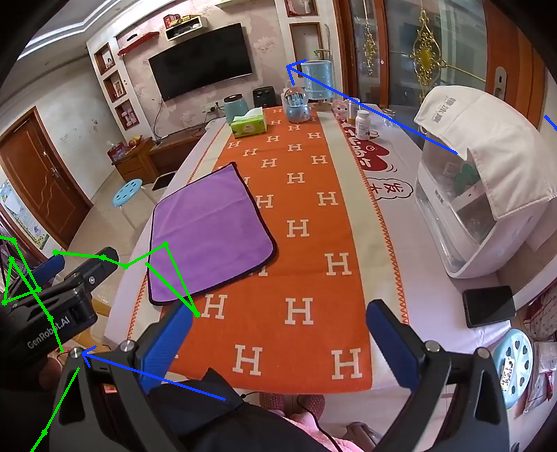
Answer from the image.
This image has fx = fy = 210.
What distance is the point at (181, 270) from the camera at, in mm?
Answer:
409 millimetres
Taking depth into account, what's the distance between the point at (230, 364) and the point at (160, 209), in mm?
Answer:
485 millimetres
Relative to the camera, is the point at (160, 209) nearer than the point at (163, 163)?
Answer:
yes
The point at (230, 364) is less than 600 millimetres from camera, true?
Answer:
yes
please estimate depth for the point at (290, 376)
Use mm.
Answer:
264 millimetres
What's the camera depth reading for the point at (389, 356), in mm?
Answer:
81 millimetres
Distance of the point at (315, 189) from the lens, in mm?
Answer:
505 millimetres
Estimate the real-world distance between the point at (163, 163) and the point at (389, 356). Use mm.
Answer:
2782 millimetres
